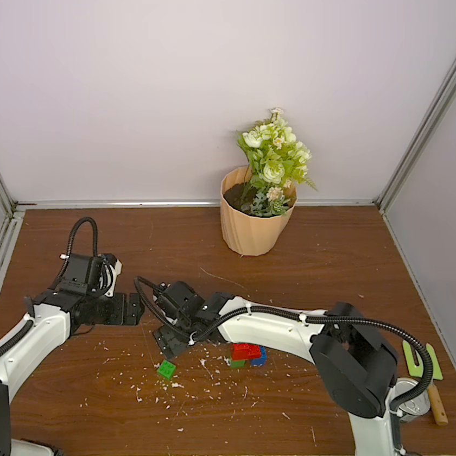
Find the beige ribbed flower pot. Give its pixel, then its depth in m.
(246, 234), 1.003 m
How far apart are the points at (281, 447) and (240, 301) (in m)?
0.365
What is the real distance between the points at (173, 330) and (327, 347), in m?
0.281
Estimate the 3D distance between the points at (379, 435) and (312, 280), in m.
0.529
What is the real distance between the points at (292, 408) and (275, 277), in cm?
34.3
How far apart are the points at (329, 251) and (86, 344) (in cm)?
71.8
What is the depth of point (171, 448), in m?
0.799
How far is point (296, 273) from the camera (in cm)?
106.6
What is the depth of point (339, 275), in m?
1.071
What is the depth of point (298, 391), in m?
0.870
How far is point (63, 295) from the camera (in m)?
0.658
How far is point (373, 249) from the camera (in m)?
1.128
